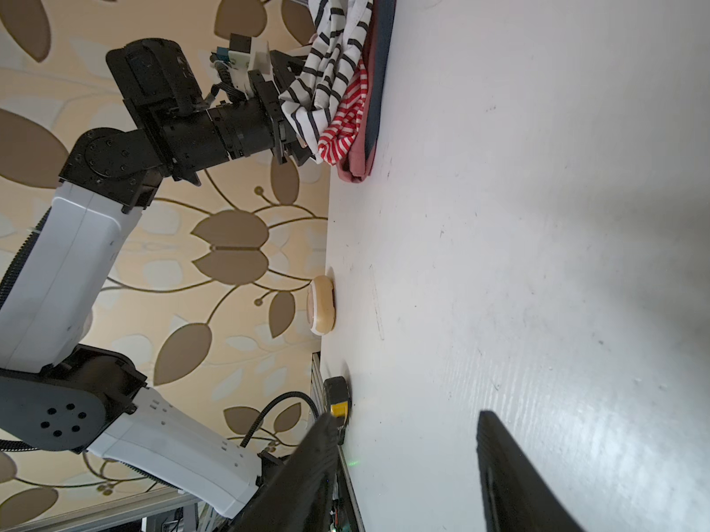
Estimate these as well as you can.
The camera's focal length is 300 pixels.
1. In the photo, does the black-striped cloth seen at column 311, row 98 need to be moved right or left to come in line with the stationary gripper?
Right.
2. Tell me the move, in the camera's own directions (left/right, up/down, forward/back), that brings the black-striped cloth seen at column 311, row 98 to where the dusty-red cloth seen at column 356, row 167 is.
Right by 5.0 cm; down by 7.2 cm; forward by 1.0 cm.
